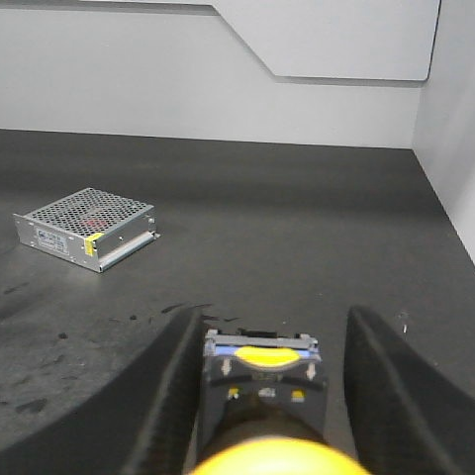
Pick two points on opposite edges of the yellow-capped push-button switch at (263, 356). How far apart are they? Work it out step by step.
Real size: about 1.4 cm
Opposite edges: (235, 355), (299, 358)
Size in the image = sqrt((299 - 235)^2 + (358 - 355)^2) = 64 px
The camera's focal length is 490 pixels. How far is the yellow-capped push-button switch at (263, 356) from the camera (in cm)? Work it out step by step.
Depth = focal length * real size / size in the image = 490 * 1.4 / 64 = 10.7 cm
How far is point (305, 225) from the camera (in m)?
0.643
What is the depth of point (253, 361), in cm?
10.2
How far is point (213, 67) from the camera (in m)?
0.885
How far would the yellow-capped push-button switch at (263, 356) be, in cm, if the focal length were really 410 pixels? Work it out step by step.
Depth = focal length * real size / size in the image = 410 * 1.4 / 64 = 9.0 cm
